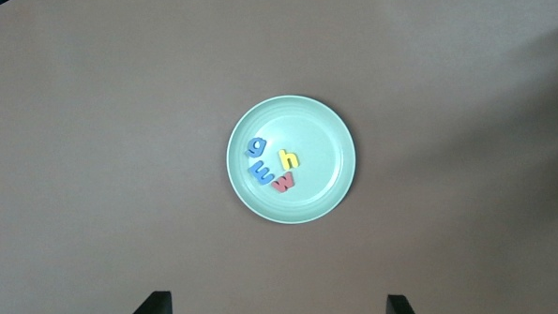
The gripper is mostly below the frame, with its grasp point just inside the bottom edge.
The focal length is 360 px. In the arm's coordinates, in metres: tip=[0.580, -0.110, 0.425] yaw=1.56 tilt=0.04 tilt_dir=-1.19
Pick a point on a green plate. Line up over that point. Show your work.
Green plate: pixel (291, 148)
Spot straight below the gripper: (307, 186)
Error right in the image ≈ -0.025 m
Error up in the image ≈ 0.062 m
Image right, in the arm's axes = (cos(yaw), sin(yaw)) = (cos(1.56), sin(1.56)) = (0.011, 1.000)
Image up, in the arm's axes = (-sin(yaw), cos(yaw)) = (-1.000, 0.011)
Move = error right × image right + error up × image up = -0.025 × (0.011, 1.000) + 0.062 × (-1.000, 0.011) = (-0.062, -0.024) m
Goal = tip + move = (0.580, -0.110) + (-0.062, -0.024) = (0.518, -0.134) m
Distance to move = √((-0.062)² + (-0.024)²) = 0.066 m
Lined up before the move (within 0.02 m)? 0.066 ≥ 0.02, so no
